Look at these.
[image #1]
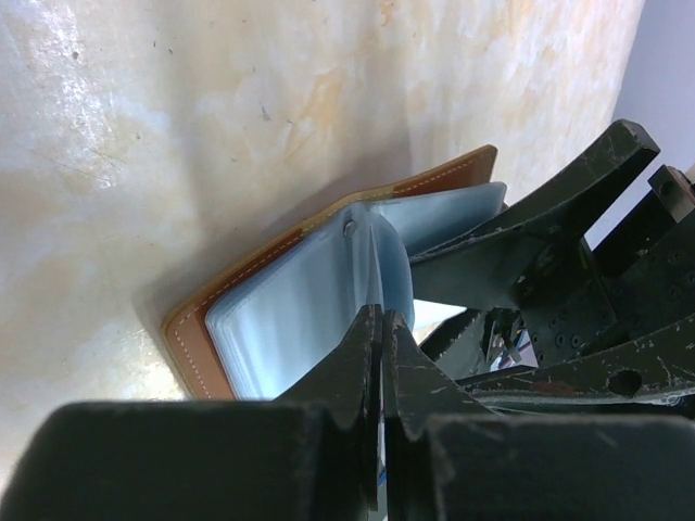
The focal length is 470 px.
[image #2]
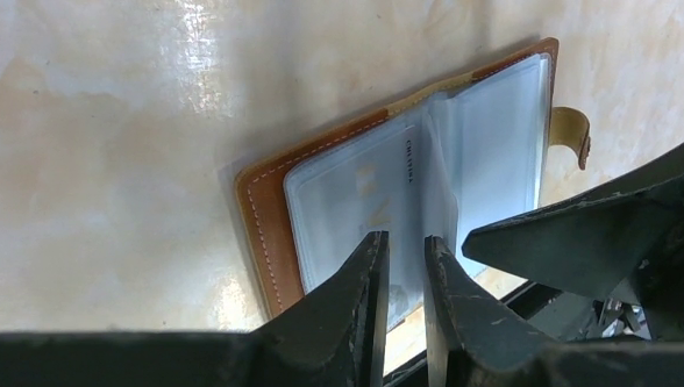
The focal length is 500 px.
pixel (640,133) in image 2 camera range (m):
0.338
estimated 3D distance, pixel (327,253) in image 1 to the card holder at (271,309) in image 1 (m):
0.031
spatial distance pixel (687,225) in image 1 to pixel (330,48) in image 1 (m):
0.138
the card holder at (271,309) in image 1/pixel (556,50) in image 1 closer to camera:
card holder at (271,309) in image 1
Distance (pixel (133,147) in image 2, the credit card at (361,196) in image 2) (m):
0.078
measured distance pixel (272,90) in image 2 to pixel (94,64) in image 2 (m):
0.046
